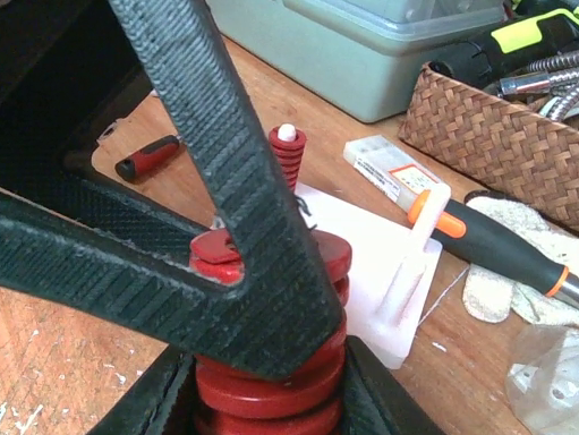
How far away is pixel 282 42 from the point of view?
21.23 inches

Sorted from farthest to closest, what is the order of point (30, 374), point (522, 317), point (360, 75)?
point (360, 75), point (522, 317), point (30, 374)

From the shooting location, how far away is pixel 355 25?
0.439 m

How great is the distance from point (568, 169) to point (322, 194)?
21.2 cm

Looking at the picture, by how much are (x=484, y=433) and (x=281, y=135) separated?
232mm

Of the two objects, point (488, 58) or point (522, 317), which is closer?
point (522, 317)

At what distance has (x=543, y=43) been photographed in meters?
0.440

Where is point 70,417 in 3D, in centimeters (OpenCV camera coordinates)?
(-11.5, 10.5, 22.5)

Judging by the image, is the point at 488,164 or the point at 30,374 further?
the point at 488,164

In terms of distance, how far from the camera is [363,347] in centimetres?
8.5

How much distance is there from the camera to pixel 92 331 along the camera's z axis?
262 millimetres

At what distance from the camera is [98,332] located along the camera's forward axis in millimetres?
263

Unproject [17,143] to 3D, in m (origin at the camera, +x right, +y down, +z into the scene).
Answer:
(-0.062, -0.017, 0.097)

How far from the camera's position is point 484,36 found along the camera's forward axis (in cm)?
43.3

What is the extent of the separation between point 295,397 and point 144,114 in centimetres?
42.9

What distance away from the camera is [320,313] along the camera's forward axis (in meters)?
0.063

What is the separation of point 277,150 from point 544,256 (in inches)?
8.39

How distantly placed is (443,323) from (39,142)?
28.8 centimetres

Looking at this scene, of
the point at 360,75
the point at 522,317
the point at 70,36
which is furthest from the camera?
the point at 360,75

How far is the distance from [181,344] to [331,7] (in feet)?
1.527

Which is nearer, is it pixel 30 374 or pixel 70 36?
pixel 70 36

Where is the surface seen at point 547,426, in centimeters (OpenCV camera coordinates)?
(14.3, 11.6, 25.3)

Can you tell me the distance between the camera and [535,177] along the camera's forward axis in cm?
40.5
